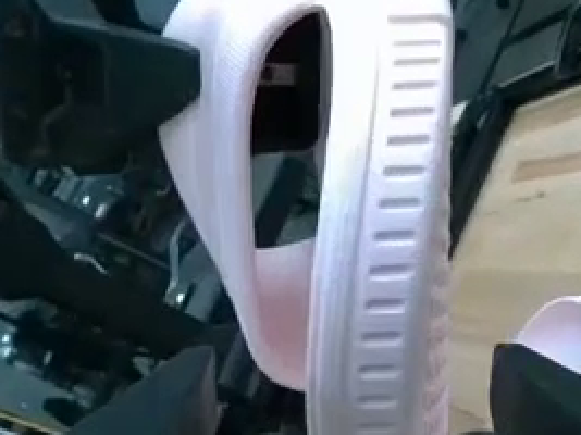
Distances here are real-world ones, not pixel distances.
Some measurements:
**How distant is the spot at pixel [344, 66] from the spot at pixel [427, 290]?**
approx. 0.037 metres

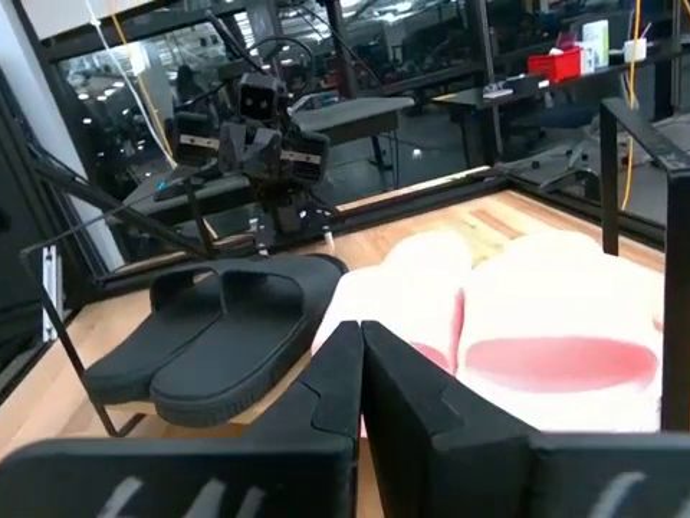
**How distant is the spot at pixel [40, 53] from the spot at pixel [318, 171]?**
approx. 3.387 metres

